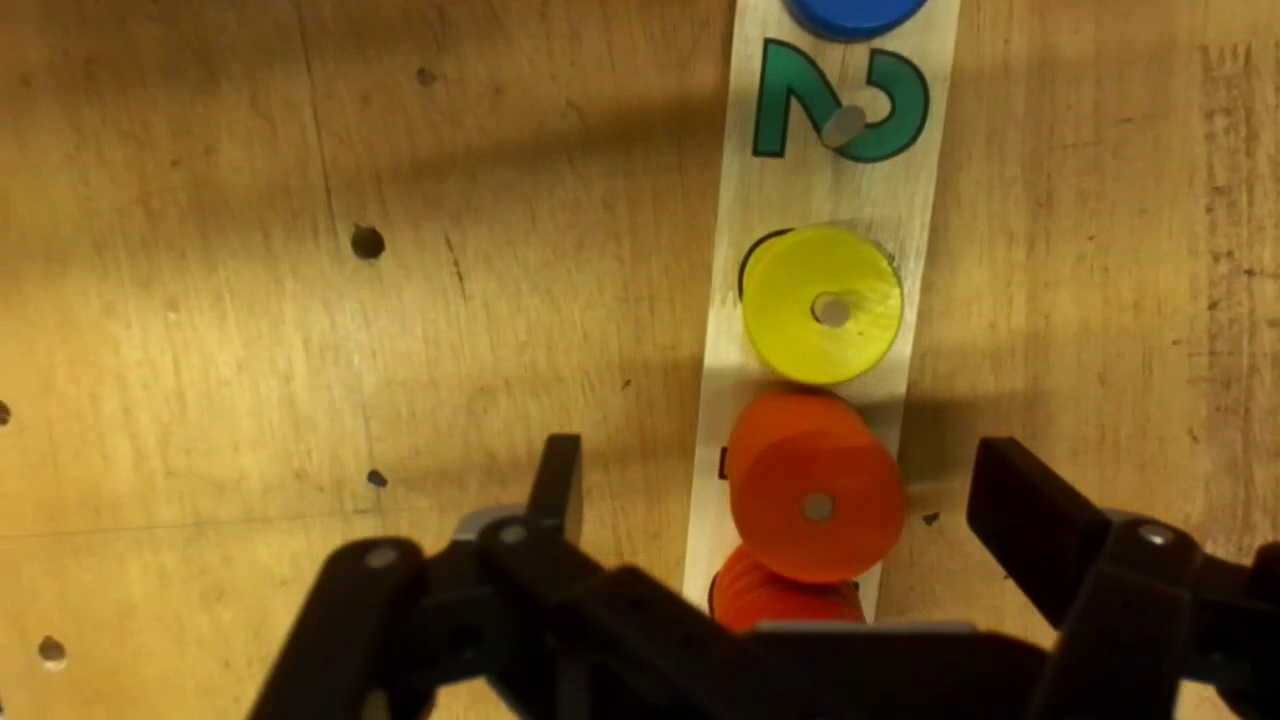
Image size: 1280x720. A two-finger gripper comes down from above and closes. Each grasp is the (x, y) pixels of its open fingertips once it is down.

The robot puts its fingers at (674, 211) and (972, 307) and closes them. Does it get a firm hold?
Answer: Yes

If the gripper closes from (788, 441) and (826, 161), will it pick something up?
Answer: No

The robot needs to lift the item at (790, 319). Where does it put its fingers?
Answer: [[693, 309], [926, 298]]

